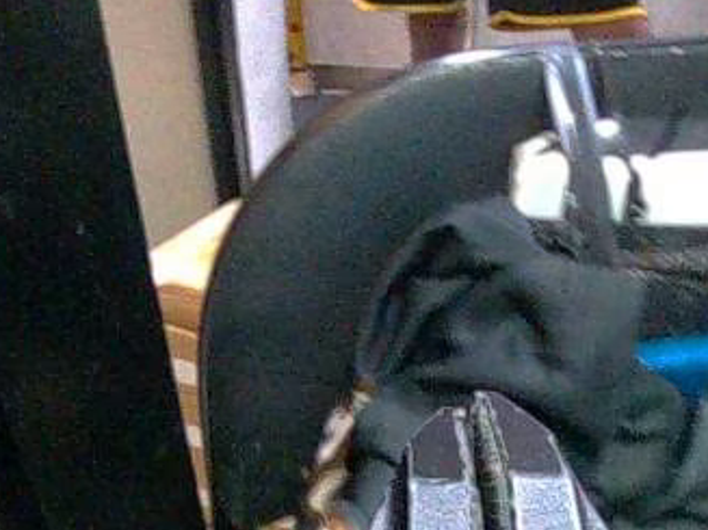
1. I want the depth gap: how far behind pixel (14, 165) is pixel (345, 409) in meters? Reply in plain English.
Depth-wise, pixel (345, 409) exceeds pixel (14, 165) by 0.085 m.
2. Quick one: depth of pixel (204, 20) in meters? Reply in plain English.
Pixel (204, 20) sits 0.906 m from the camera.
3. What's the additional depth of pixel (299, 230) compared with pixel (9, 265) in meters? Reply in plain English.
The additional distance from the camera to pixel (299, 230), beyond pixel (9, 265), is 0.130 m.
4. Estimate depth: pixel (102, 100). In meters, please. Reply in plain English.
Looking through the camera, pixel (102, 100) is about 0.263 m away.
